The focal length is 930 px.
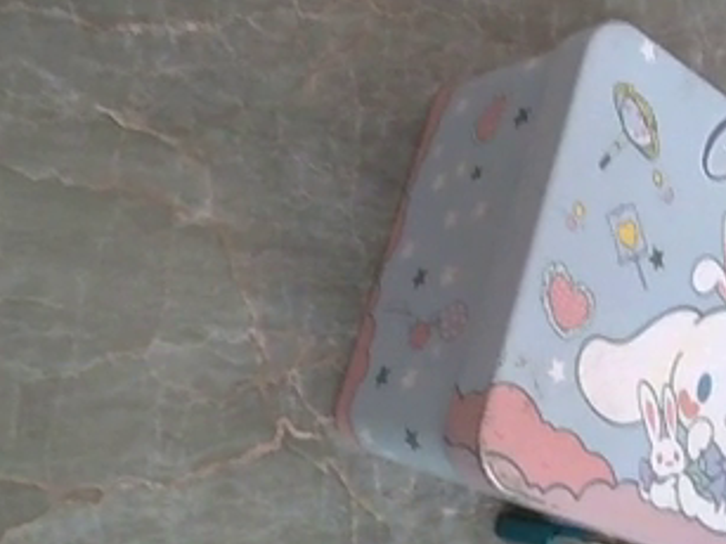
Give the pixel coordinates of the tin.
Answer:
(686, 344)

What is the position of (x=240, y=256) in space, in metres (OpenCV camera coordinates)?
(-0.035, -0.004, 0.268)

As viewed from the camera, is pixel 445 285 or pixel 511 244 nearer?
pixel 511 244

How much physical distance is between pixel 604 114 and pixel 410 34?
8.5cm

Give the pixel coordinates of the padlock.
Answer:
(556, 538)

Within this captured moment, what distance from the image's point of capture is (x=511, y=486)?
0.723 feet

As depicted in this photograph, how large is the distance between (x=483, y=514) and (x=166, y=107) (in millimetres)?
165

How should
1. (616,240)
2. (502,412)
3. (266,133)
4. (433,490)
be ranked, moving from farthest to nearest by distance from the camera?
1. (433,490)
2. (266,133)
3. (616,240)
4. (502,412)

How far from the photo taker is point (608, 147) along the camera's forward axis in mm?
241

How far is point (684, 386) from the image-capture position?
0.253m

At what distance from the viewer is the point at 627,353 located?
0.793 feet

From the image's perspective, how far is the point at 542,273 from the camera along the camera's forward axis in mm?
228

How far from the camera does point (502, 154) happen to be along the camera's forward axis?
0.256m

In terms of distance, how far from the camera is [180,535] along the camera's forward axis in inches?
10.05

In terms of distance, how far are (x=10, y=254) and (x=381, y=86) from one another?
0.124 metres

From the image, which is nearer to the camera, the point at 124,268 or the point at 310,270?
the point at 124,268

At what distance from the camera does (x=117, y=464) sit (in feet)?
0.812

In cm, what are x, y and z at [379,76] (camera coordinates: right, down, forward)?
(0.5, -6.2, 29.5)

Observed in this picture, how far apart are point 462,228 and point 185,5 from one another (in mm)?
100
